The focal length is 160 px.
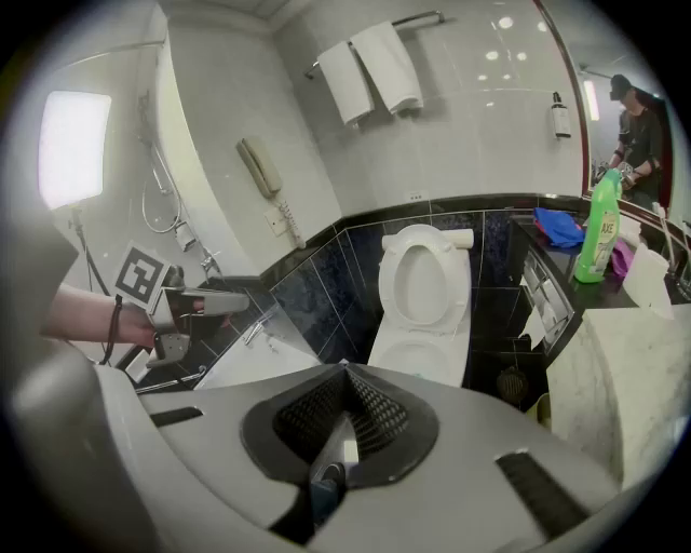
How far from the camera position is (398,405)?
59 mm

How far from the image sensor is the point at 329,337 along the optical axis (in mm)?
824

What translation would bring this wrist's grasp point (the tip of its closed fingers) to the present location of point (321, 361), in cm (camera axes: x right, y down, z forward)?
(-12.4, 37.2, 66.1)

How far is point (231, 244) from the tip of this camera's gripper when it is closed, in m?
0.551

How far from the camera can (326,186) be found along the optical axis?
2.532 feet

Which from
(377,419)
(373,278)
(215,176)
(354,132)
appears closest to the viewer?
(377,419)

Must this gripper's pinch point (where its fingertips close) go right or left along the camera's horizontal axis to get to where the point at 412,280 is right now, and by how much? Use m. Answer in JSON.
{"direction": "right", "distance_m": 0.280}

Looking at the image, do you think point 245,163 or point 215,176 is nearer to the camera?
point 215,176

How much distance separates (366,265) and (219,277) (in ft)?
2.840

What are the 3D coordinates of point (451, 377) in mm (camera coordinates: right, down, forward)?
(395, 377, 494)

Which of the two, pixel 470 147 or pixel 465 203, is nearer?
pixel 470 147

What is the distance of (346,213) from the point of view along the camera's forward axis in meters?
0.864

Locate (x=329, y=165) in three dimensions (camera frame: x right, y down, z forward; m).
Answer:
(-0.087, -0.568, 0.731)

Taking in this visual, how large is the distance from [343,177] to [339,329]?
0.816 metres

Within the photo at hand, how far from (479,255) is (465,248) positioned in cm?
13.1

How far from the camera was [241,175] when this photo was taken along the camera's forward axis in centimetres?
42.2

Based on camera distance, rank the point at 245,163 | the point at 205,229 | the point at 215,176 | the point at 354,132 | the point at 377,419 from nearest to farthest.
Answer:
the point at 377,419
the point at 215,176
the point at 245,163
the point at 205,229
the point at 354,132

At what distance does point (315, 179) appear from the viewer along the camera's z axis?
705mm

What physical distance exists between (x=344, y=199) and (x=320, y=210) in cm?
16.7

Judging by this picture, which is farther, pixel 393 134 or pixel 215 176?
pixel 393 134

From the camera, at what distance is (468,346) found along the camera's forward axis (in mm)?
556

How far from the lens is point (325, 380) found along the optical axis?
3.24 inches

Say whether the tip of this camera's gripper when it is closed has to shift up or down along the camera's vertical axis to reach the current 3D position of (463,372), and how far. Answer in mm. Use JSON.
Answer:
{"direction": "down", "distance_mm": 305}

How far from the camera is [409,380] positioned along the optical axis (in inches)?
3.04

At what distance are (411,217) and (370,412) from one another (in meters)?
0.789

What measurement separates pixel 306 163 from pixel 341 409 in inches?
33.25

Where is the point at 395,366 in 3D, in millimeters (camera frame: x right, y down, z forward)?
(207, 380, 627)
